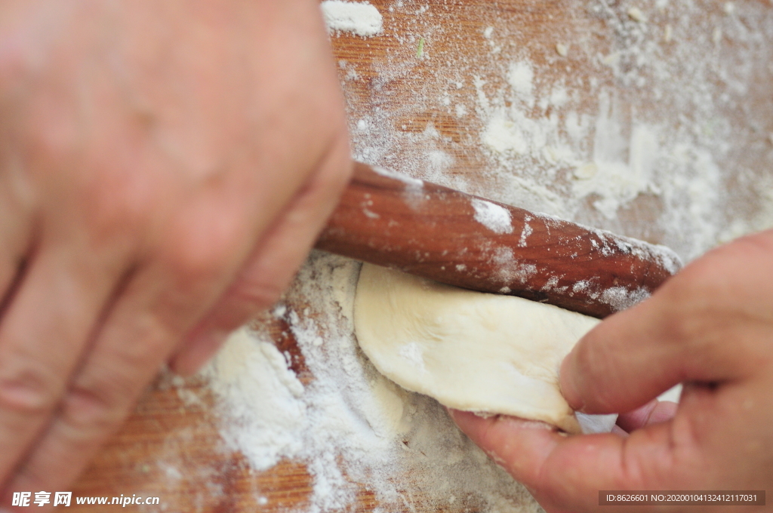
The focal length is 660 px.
Going straight from the wooden rolling pin @ <492, 247> to the dough @ <470, 347> covers 3.5 cm.
From the lens, the wooden rolling pin is about 21.6 cm away.
The distance from the camera to the dough @ <470, 347> is 22.1 cm.
Along the camera's viewing axis, the spot at pixel <551, 176> is 29.1 cm out.
The depth of the spot at pixel <4, 262> is 15.0 cm.
The distance of the spot at pixel <51, 268> from the spot at pixel <4, 262> is about 1.2 cm.
The camera depth at the spot at pixel <435, 259> is 20.7 cm.
The spot at pixel <51, 268> has a depth from the camera of 14.8 cm.
